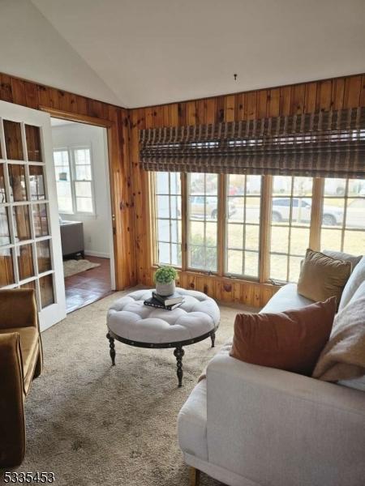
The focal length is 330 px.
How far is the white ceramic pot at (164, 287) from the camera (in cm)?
256.1
